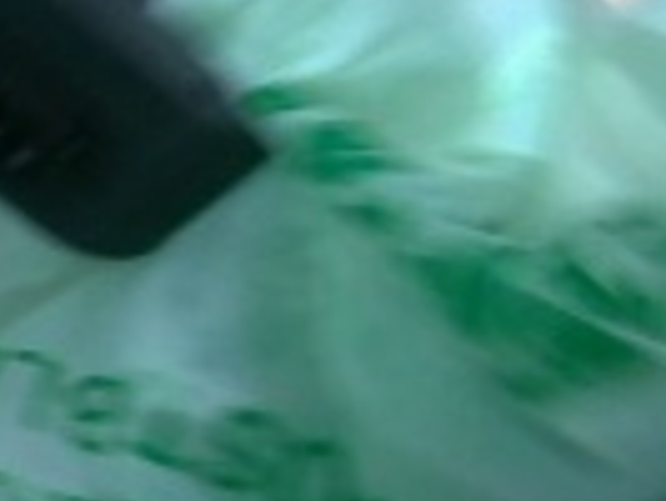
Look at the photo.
Question: Next: depth of the spot at (157,348) minus depth of the spot at (37,157). Measure in m.
Answer: 0.023

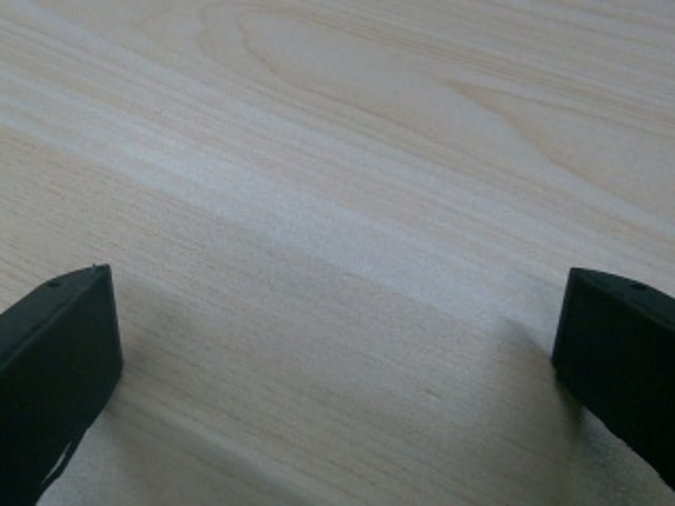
Question: Next: depth of the spot at (235,325) minus depth of the spot at (663,414). Measure in m.
Answer: 0.031

